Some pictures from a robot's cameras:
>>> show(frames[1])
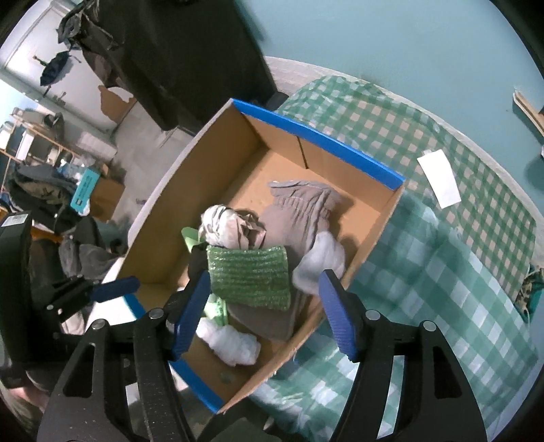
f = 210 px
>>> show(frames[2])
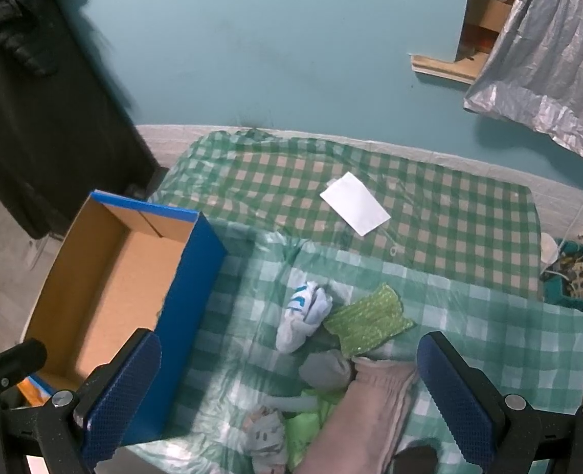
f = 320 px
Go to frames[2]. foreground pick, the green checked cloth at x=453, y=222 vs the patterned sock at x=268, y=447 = patterned sock
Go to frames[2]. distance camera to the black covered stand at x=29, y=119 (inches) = 25.4
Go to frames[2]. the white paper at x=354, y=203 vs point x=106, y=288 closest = point x=106, y=288
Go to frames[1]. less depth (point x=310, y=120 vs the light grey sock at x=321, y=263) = light grey sock at x=321, y=263
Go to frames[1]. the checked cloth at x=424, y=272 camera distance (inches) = 8.5
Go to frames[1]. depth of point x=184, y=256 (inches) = 13.1
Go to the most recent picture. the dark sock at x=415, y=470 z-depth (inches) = 10.6
